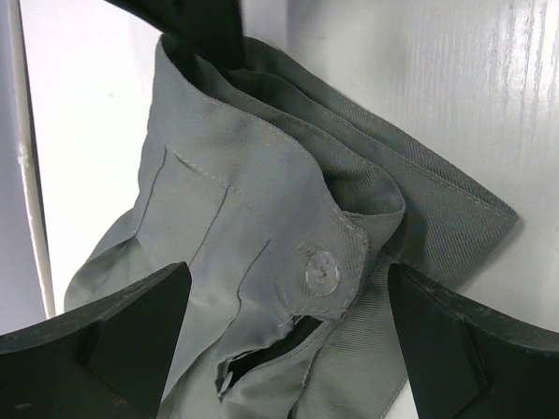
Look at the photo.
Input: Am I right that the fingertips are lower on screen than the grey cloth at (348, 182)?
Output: yes
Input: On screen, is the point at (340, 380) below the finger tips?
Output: yes
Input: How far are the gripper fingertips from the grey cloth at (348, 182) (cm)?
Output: 4.5 cm
